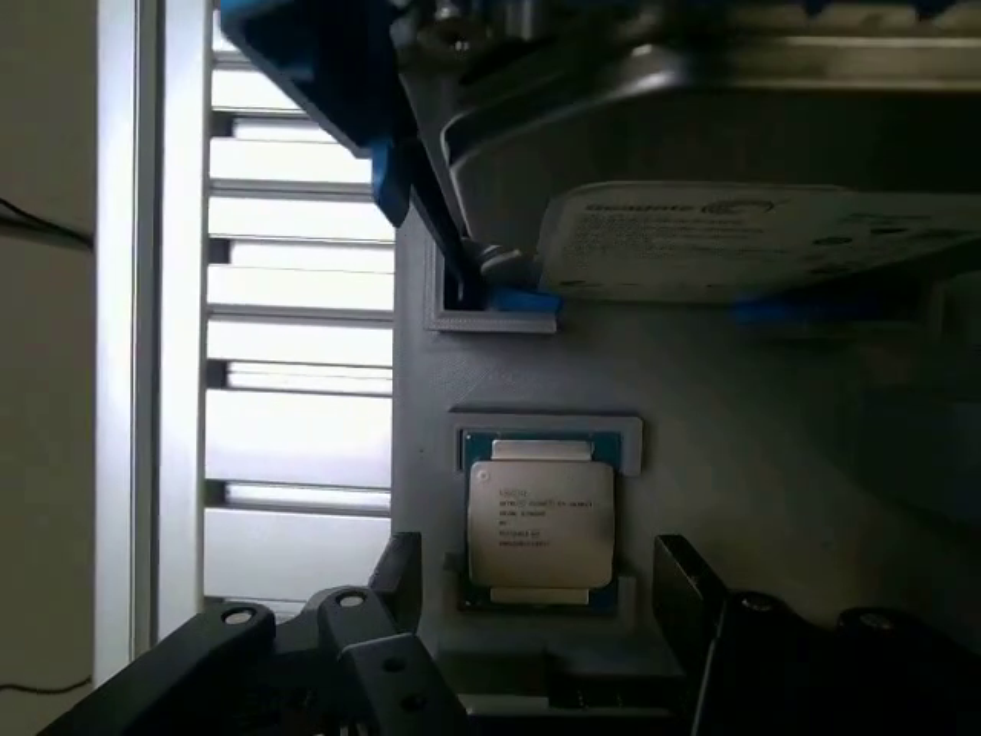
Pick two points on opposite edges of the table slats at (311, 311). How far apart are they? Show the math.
True span ~ 6.0 cm
Endpoints: (208, 310), (392, 313)
Span in pixels = sqrt((392 - 208)**2 + (313 - 310)**2) = 184 px
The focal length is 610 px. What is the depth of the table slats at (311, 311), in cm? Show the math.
Distance = focal length * true span / span in pixels = 610 * 6.0 / 184 = 19.9 cm
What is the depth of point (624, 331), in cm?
18.0
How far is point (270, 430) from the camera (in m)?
0.19
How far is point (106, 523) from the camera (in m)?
0.19
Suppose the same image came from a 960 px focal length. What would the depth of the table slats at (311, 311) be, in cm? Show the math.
Distance = focal length * true span / span in pixels = 960 * 6.0 / 184 = 31.3 cm
